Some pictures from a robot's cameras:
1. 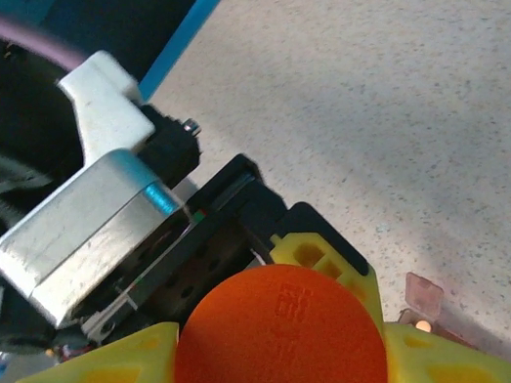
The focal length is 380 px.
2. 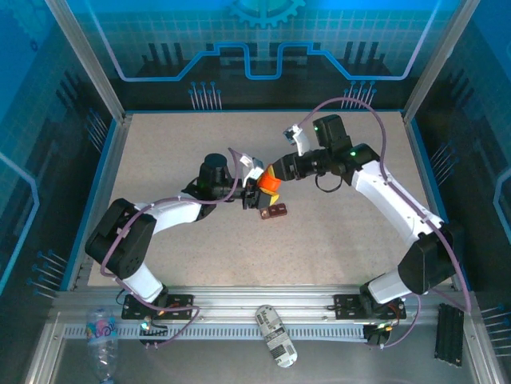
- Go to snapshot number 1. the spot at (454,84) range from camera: 0.34 m
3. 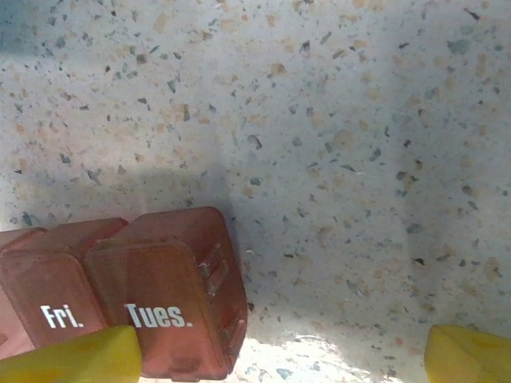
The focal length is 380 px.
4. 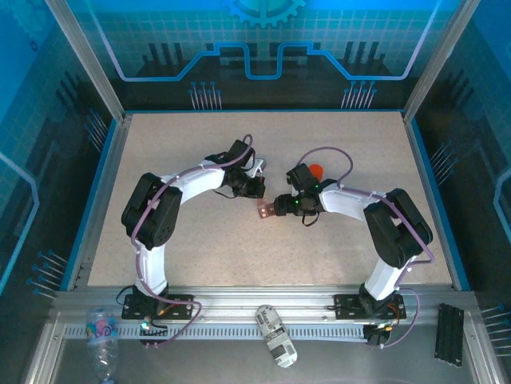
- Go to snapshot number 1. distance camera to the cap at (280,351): 0.08 m
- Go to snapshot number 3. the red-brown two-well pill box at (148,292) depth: 0.09 m
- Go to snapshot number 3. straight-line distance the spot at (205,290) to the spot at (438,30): 0.08 m
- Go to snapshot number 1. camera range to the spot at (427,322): 0.28 m
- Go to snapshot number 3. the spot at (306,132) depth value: 0.10 m
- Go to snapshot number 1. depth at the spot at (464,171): 0.31 m
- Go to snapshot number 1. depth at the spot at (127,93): 0.11 m
